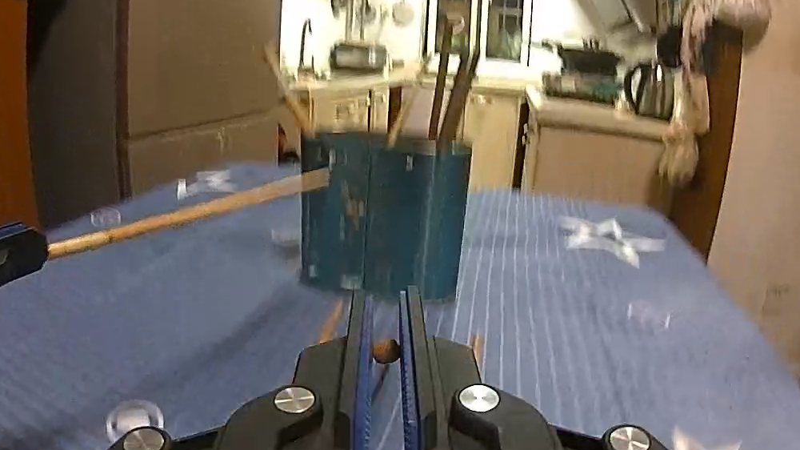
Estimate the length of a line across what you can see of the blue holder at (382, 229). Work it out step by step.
Actual size ≈ 14.0 cm
Opposite edges: (301, 206), (463, 224)
Apparent size = √((463 - 301)² + (224 - 206)²) = 163 px
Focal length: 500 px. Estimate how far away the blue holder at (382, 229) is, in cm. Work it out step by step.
Distance from the camera = focal length · actual size / apparent size = 500 · 14.0 / 163 = 42.9 cm
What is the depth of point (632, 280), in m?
0.47
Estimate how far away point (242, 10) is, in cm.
113.9
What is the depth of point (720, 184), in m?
1.18
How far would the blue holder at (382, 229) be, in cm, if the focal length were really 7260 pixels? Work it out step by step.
Distance from the camera = focal length · actual size / apparent size = 7260 · 14.0 / 163 = 623.6 cm
